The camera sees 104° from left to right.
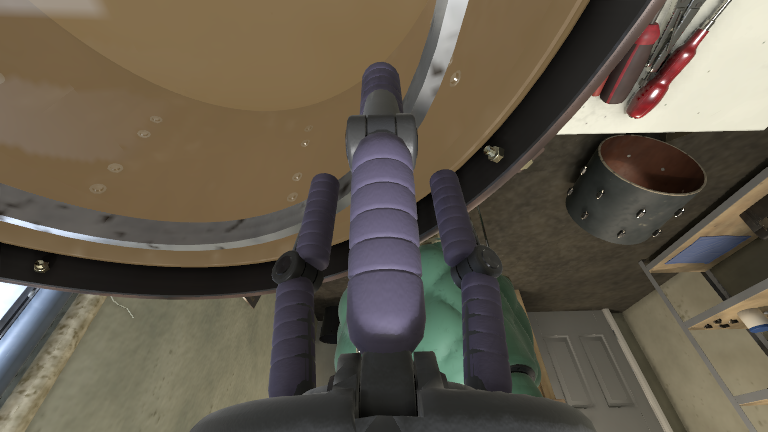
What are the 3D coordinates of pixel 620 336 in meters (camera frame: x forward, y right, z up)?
(2.814, 2.183, -1.112)

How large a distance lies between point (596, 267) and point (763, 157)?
1113 mm

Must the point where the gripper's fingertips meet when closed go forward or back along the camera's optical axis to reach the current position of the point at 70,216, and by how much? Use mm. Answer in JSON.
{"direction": "forward", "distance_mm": 70}

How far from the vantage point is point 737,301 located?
5.534ft

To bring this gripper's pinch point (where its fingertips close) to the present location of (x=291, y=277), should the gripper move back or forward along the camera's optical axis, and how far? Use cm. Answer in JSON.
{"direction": "back", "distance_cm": 1.9}

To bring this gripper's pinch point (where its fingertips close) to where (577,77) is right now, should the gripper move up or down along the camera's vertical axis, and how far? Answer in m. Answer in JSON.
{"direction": "up", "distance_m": 0.039}

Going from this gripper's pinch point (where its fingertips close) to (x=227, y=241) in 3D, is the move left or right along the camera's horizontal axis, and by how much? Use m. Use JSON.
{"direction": "left", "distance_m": 0.107}

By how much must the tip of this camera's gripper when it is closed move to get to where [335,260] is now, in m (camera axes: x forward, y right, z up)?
(0.116, -0.039, -0.056)

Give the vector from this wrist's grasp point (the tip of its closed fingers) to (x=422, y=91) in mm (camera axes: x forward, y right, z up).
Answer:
(-1, 16, 33)

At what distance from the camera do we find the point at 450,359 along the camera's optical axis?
18.42 inches

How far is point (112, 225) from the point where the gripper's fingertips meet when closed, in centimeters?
20.3

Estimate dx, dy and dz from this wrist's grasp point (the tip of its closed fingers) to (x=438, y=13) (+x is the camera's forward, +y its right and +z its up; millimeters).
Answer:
(-14, 21, 58)

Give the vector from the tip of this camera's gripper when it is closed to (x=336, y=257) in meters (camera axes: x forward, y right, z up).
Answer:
(0.117, -0.039, -0.054)

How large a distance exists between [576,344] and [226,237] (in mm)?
3385

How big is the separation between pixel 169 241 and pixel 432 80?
202 mm

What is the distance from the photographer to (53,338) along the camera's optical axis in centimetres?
58.8

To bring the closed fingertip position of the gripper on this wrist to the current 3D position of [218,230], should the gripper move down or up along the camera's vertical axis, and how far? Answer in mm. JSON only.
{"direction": "down", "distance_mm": 31}

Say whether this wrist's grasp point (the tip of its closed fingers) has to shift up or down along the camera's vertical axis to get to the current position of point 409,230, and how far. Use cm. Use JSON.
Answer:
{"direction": "down", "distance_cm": 2.3}

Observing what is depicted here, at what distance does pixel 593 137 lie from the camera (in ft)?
4.77

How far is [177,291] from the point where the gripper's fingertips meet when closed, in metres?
0.24
